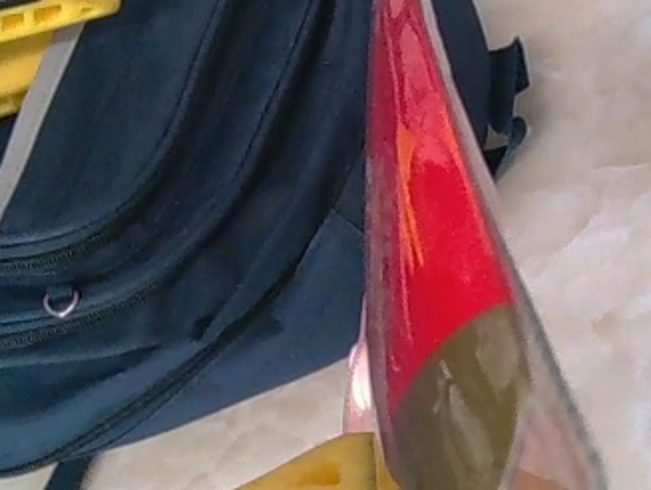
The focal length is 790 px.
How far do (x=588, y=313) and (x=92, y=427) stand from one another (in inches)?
7.81

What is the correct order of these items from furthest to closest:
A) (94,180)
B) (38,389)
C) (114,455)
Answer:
(114,455)
(38,389)
(94,180)

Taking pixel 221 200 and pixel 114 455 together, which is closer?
pixel 221 200

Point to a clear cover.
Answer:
(431,218)

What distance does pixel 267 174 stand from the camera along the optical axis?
0.30 metres

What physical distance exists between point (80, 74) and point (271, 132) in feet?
0.26

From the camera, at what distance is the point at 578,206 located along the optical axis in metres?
0.32

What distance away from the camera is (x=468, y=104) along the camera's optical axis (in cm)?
31.1

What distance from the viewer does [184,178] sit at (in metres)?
0.29

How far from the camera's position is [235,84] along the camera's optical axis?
311 mm

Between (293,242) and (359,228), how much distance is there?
0.03m

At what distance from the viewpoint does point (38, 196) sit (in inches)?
11.27

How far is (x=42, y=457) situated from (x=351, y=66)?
198 mm

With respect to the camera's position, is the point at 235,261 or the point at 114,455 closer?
the point at 235,261

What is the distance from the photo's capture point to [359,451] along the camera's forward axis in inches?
3.44

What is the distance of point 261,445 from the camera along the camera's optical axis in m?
0.35

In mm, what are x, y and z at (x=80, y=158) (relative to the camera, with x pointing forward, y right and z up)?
(291, -88, 32)

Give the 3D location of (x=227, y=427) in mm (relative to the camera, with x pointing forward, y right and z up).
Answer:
(358, -42, -80)
